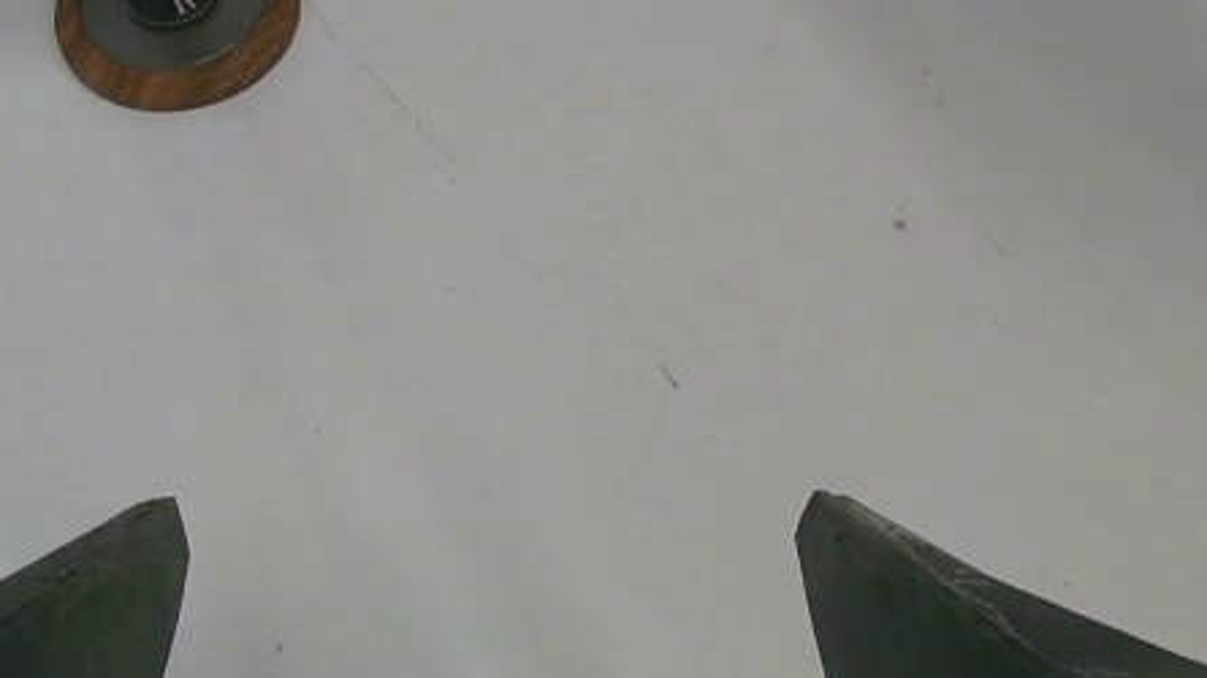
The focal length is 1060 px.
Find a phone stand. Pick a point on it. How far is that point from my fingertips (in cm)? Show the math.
Where the fingertips would meet: pixel (494, 525), depth ≈ 14.9 cm
Phone stand: pixel (177, 12), depth ≈ 39.3 cm
Forward = object depth − fingertip depth = 39.3 − 14.9 = 24.4 cm
Right of the fingertips ≈ -12.1 cm
Down from the fingertips ≈ -16.2 cm
Straight-line distance = √(forward² + right² + down²) = √(24.4² + (-12.1)² + (-16.2)²) = 31.7 cm
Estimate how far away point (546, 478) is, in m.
0.337
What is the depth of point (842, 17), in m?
0.410
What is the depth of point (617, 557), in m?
0.328
